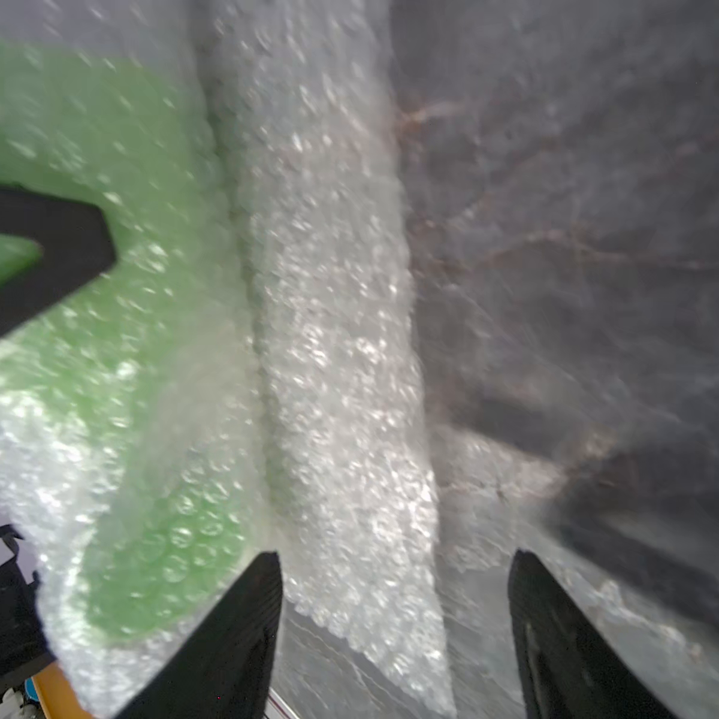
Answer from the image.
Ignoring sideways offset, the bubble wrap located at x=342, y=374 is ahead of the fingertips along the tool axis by 57 mm.
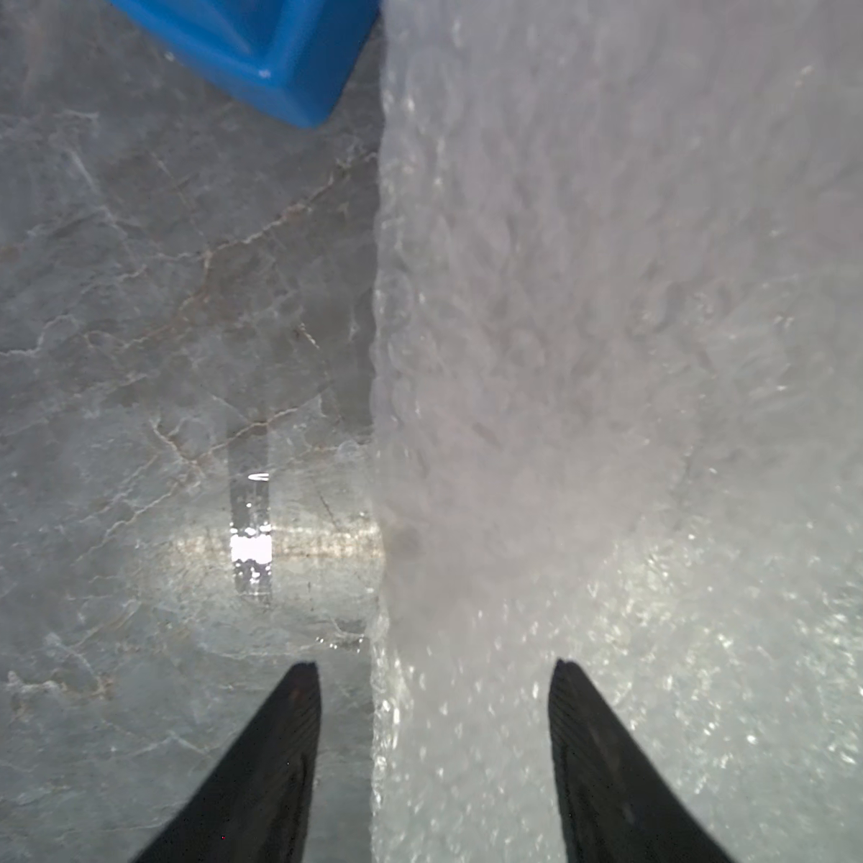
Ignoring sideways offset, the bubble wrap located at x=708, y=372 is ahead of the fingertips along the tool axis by 50 mm.
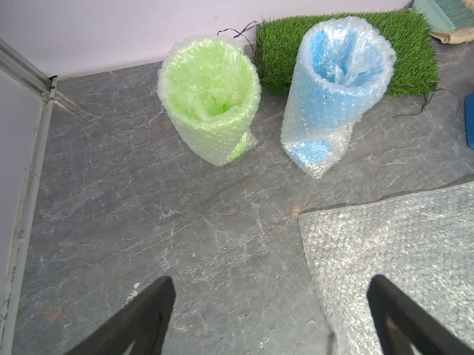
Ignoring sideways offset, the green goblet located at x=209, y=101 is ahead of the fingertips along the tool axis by 166 mm.
